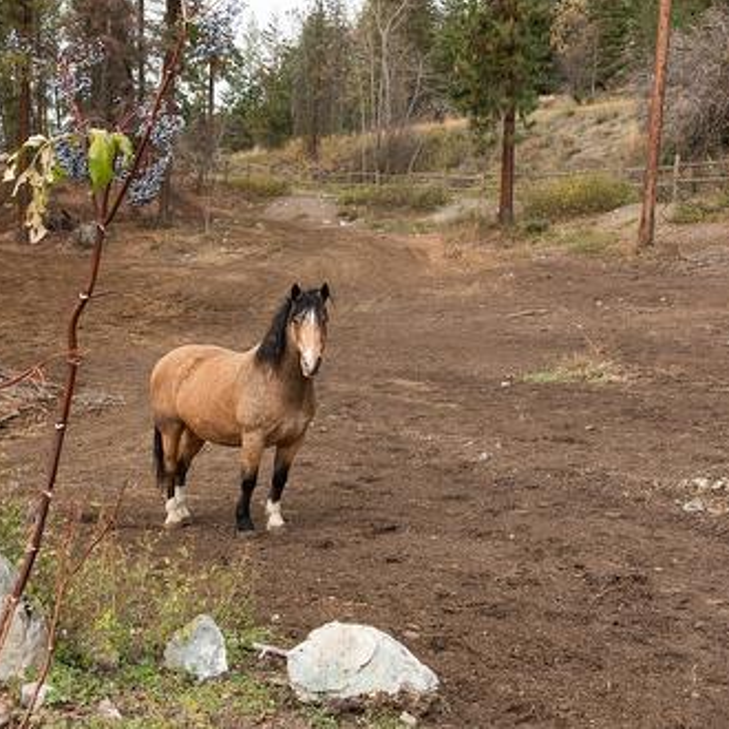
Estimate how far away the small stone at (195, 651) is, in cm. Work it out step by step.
Endpoints: (199, 614), (199, 680)
True span ≈ 31.0 cm
Apparent span = 680 - 614 = 66 px
Focal length ≈ 1030 px
Distance = focal length · true span / apparent span = 1030 · 31.0 / 66 = 483.8 cm
